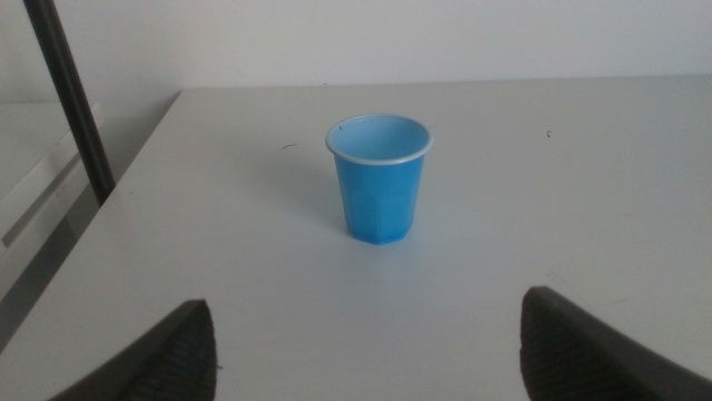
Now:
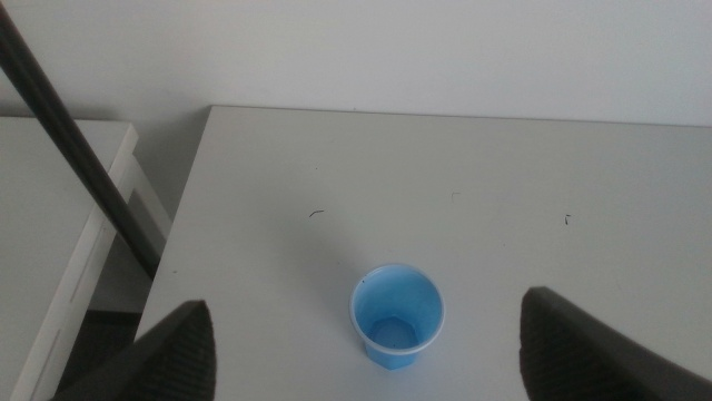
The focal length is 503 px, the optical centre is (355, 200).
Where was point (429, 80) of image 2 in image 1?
[394, 40]
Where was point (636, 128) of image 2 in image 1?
[596, 81]
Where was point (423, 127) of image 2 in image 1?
[392, 91]
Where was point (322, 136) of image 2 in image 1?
[292, 101]
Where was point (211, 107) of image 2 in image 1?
[181, 92]
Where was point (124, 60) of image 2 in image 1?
[96, 40]
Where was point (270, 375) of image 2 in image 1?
[239, 260]
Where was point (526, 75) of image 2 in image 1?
[484, 25]
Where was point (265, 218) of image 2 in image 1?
[234, 153]
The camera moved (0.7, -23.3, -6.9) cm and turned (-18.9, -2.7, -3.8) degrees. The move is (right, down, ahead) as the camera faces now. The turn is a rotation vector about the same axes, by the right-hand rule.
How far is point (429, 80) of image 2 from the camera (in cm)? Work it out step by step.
In image 1: (394, 40)
Lens distortion: small
Corrected for the turn = (394, 40) rotated by (18.9, 2.7, 3.8) degrees = (446, -170)
Parallax in y = -170 − 80 = -250 px
Pixels from centre = -170 − 200 = -370 px
Depth = (focal length × move down − pixels from centre × move ahead) ÷ parallax = (503 × (-23.3) − (-370) × (-6.9)) ÷ (-250) = (-11719.9 − 2553) ÷ (-250) = -14272.9 ÷ (-250) = 57.1 cm
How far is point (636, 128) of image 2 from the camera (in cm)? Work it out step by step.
In image 1: (596, 81)
Lens distortion: small
Corrected for the turn = (596, 81) rotated by (18.9, 2.7, 3.8) degrees = (679, -102)
Parallax in y = -102 − 128 = -230 px
Pixels from centre = -102 − 200 = -302 px
Depth = (focal length × move down − pixels from centre × move ahead) ÷ parallax = (503 × (-23.3) − (-302) × (-6.9)) ÷ (-230) = (-11719.9 − 2083.8) ÷ (-230) = -13803.7 ÷ (-230) = 60.0 cm
